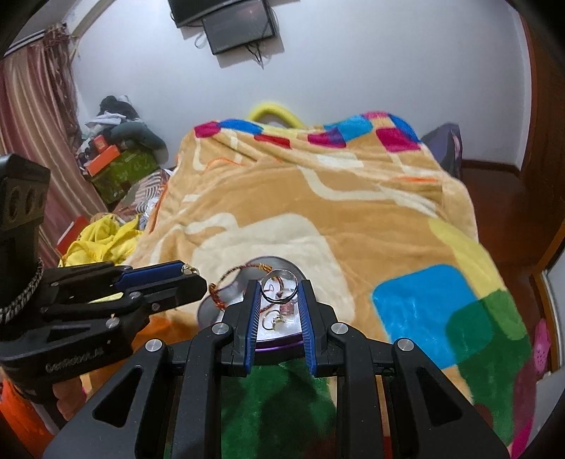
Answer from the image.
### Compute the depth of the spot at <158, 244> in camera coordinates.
Roughly 30.6 centimeters

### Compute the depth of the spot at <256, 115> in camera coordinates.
Roughly 124.3 centimeters

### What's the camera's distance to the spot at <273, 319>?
Roughly 16.7 centimeters

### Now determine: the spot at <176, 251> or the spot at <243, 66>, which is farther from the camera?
The spot at <243, 66>

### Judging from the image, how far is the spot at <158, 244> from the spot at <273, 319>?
Roughly 23.4 centimeters

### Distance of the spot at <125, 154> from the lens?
Roughly 127.4 centimeters

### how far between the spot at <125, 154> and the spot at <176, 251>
Roughly 152.6 centimeters

